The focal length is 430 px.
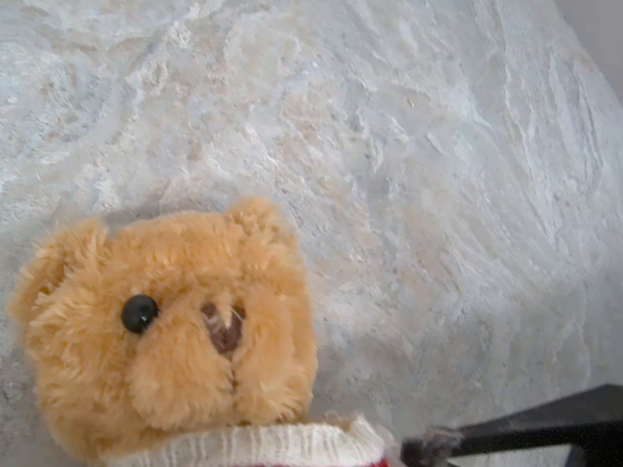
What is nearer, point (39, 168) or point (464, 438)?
point (464, 438)

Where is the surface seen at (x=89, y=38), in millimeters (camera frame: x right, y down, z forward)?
(-155, -125, 295)

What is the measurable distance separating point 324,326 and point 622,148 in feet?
1.513

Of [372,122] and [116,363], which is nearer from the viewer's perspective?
[116,363]

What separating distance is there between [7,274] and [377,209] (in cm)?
25.6

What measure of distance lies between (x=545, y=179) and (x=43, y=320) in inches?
18.22

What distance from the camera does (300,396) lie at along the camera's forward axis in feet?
0.552

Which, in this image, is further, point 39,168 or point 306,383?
point 39,168

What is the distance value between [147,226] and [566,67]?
0.578m

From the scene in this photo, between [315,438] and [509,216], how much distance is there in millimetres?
328

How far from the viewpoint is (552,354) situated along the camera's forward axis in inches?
14.38

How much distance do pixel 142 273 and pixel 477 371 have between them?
25.4 cm

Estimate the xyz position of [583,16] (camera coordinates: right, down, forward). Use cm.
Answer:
(34.6, -25.7, 70.4)

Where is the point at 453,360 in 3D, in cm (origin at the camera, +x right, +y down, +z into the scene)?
(9.6, 8.5, 31.4)

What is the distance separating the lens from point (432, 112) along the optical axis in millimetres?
440

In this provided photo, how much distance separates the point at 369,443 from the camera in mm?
161

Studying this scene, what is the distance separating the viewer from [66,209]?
22.9 cm

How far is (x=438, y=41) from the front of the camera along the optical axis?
502 mm

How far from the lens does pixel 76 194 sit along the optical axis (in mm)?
237

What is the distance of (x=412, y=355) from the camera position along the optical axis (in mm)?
299

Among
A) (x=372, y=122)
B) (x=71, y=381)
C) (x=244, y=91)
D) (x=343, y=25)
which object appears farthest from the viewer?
(x=343, y=25)

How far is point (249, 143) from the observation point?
319 mm

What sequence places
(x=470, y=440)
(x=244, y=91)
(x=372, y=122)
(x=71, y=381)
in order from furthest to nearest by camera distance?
(x=372, y=122) > (x=244, y=91) > (x=470, y=440) > (x=71, y=381)
